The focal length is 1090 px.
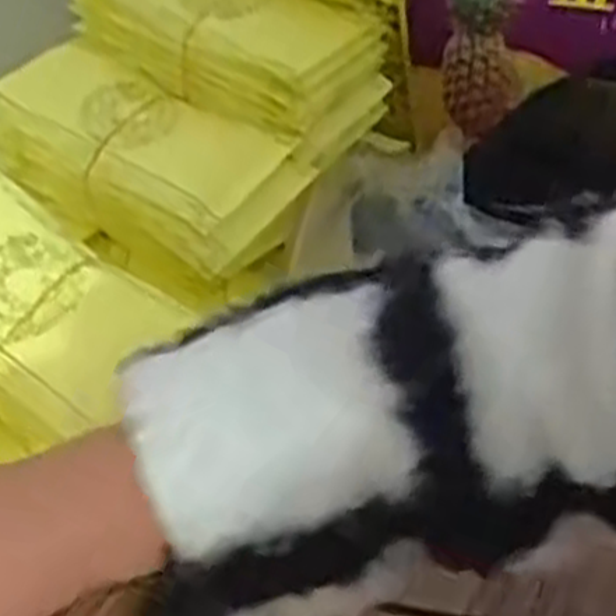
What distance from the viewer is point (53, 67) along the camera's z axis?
2.078 ft

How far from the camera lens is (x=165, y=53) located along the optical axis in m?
0.624

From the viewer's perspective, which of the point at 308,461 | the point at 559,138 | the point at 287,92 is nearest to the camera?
the point at 308,461

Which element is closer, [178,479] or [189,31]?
[178,479]

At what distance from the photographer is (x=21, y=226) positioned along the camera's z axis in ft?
1.753

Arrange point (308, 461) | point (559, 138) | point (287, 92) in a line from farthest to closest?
point (559, 138), point (287, 92), point (308, 461)

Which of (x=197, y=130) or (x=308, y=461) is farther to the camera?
(x=197, y=130)

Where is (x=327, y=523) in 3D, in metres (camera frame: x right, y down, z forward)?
(0.006, 0.066, 0.335)

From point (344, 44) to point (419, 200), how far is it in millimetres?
125

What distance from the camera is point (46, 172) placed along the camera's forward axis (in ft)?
2.083

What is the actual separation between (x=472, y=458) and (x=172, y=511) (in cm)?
9.4

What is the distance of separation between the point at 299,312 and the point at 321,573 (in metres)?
0.086

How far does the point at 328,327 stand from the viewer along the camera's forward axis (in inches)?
14.02

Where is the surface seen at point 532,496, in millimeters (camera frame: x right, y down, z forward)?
(69, 58, 338)

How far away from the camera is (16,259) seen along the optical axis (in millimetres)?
518

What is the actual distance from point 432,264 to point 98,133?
304 mm

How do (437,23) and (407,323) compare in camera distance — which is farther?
(437,23)

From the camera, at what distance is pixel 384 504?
334mm

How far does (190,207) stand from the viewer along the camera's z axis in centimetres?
56.6

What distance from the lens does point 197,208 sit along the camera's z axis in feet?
1.854

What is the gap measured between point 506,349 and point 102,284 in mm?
239

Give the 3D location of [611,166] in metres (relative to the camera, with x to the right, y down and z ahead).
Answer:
(0.177, -0.082, 0.641)

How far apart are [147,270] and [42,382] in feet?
0.572
